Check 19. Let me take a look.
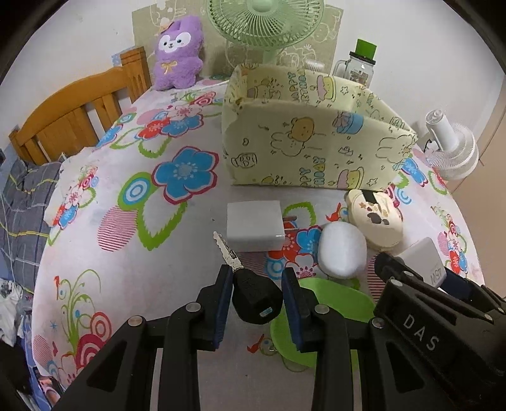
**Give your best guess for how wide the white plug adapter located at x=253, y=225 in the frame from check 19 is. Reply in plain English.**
Just about 45 mm.

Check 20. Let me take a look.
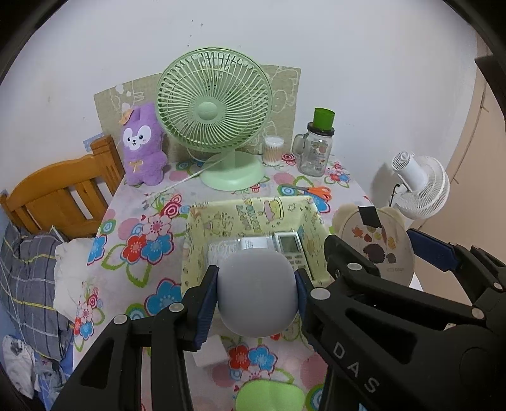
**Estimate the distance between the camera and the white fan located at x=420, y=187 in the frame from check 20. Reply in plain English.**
Roughly 545 mm from the viewpoint.

